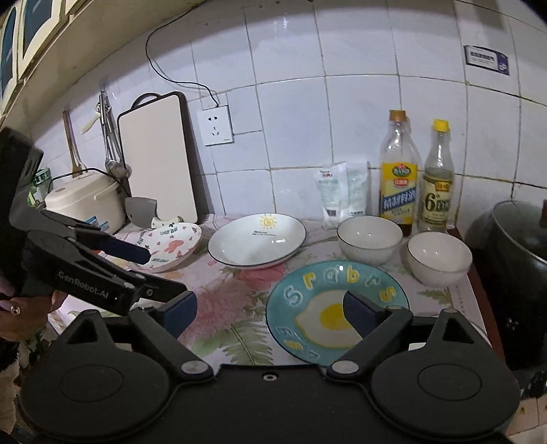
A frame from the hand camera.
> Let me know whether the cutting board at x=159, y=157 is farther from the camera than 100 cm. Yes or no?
no
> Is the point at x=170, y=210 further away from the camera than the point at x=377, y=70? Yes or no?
yes
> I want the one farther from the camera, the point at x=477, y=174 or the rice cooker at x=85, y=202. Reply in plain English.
I'd go with the rice cooker at x=85, y=202.
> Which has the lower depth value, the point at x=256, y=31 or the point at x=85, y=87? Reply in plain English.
I'd say the point at x=256, y=31.
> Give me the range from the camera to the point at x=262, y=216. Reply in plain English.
About 60.5 cm.
